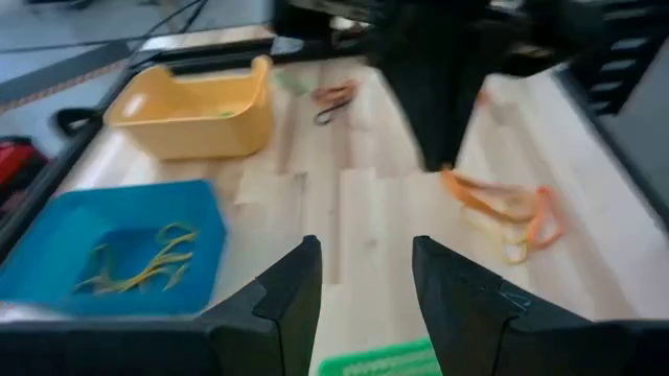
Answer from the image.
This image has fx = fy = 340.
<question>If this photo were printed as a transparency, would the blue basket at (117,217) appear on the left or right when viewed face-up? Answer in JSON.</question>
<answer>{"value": "left"}</answer>
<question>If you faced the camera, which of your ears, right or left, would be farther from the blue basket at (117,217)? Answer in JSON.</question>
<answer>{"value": "left"}</answer>
